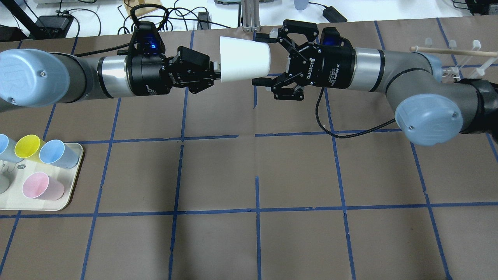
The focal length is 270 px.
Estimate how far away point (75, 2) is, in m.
1.314
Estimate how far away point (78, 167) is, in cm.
86.6
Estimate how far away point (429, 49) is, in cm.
77.2
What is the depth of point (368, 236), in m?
0.742
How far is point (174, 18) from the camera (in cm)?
119.6
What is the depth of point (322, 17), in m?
1.177
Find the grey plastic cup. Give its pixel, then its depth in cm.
(5, 178), 85.2 cm
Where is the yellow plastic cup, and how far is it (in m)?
(28, 147), 0.855 m
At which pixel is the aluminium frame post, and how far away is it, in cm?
(250, 8), 97.0 cm
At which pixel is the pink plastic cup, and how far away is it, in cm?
(39, 184), 81.1 cm
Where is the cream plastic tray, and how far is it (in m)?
(14, 198), 0.835 m
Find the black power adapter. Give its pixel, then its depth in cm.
(329, 13), 116.8 cm
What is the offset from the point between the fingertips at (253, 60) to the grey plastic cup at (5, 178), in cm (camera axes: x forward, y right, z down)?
35.1, -77.3, 26.9
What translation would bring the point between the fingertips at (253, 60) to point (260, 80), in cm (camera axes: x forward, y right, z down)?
2.7, 1.2, 3.1
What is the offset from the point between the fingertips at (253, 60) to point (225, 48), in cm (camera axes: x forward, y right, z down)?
-5.6, -4.7, -0.3
